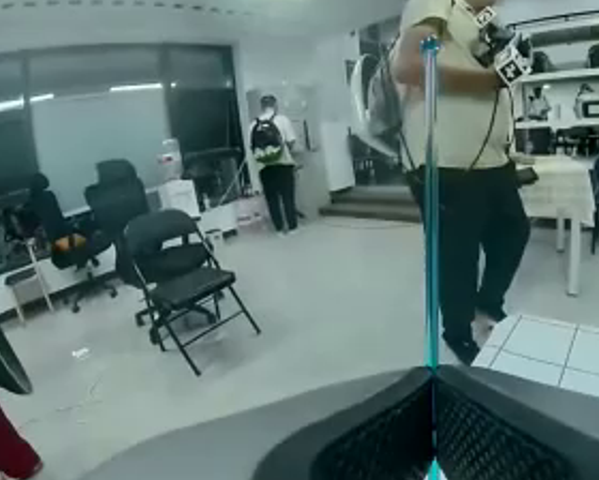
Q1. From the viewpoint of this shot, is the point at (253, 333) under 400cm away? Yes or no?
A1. yes

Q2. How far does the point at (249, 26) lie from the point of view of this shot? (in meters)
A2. The camera is 4.327m from the point at (249, 26).

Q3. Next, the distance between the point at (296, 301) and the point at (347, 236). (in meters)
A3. 1.416m

